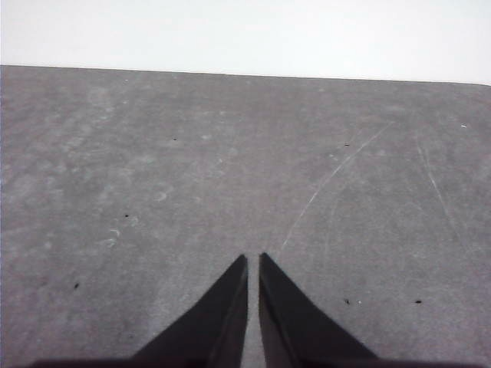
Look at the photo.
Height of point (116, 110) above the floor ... 0 mm
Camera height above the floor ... 211 mm
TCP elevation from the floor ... 117 mm
